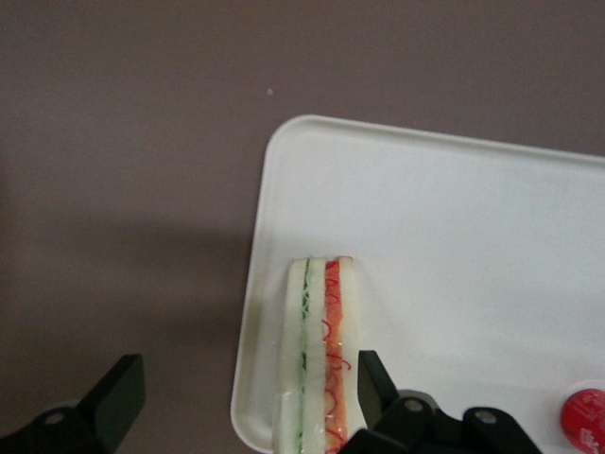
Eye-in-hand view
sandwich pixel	(320, 355)
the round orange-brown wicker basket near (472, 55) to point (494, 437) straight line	Not in view.
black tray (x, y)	Not in frame.
